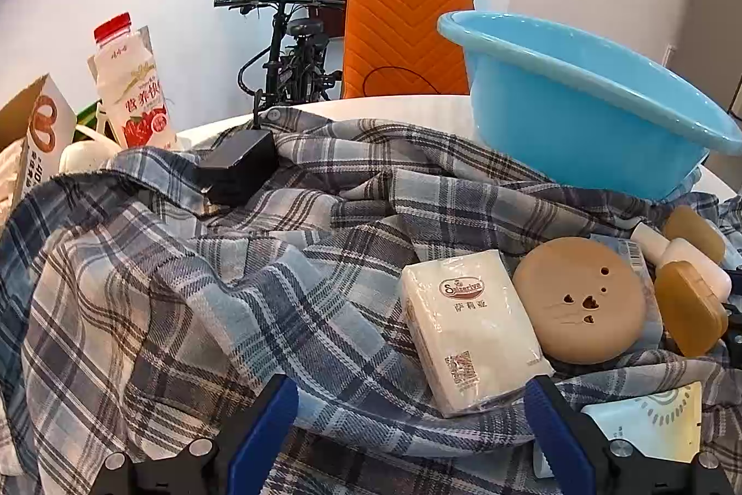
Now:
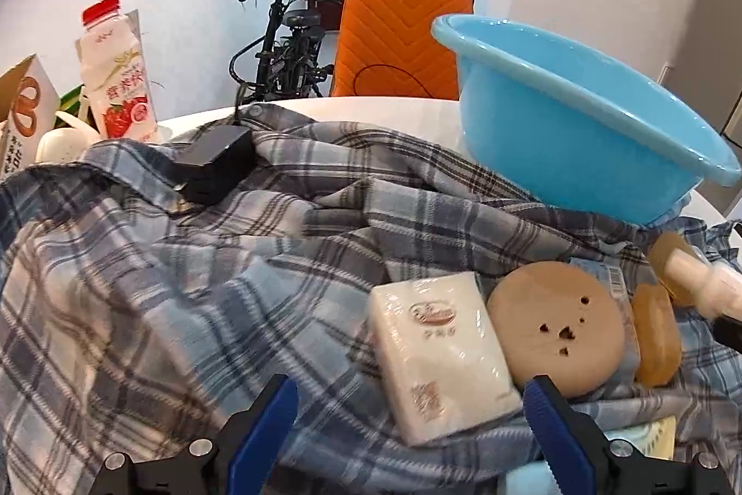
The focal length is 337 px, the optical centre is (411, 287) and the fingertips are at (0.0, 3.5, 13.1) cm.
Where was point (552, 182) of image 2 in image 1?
[563, 163]
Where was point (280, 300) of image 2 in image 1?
[315, 284]
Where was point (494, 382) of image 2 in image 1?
[524, 350]
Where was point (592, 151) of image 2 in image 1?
[600, 130]
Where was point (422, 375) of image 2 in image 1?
[456, 347]
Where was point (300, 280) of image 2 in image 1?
[332, 267]
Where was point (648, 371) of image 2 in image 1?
[671, 338]
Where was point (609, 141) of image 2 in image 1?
[616, 120]
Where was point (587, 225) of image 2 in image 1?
[601, 202]
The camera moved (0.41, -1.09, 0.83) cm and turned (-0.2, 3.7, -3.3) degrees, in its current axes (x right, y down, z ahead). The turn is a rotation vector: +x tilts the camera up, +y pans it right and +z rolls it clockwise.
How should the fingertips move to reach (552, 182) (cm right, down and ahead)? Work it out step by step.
Match in image 1: (563, 163)
Lens distortion: too large to triangulate
Depth by eye ≈ 21.6 cm
Right of the camera ≈ 10.0 cm
Down from the camera ≈ -7.5 cm
From the fingertips = (right, down, depth) − fingertips = (10.0, -7.5, 21.6) − (0.0, 3.5, 13.1) = (10.0, -11.0, 8.5) cm
Between the fingers? no
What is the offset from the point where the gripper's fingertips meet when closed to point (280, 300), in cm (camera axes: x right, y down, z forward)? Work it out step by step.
Match in image 1: (315, 284)
Lens distortion: small
With the camera's turn undone = (315, 284) rotated by (0.2, -3.7, 3.3) degrees = (291, 276)
Disparity in y = 276 − 300 = -24 px
Pixels from centre = 276 − 287 = -11 px
Depth = (focal length × move down − pixels from centre × move ahead) / disparity = (337 × (-1.09) − (-11) × 0.83) / (-24) = (-367.33 − (-9.13)) / (-24) = -358.2 / (-24) = 14.9 cm
Right of the camera ≈ -6.1 cm
Down from the camera ≈ 0.6 cm
From the fingertips = (right, down, depth) − fingertips = (-6.1, 0.6, 14.9) − (0.0, 3.5, 13.1) = (-6.1, -2.9, 1.8) cm
Between the fingers? no
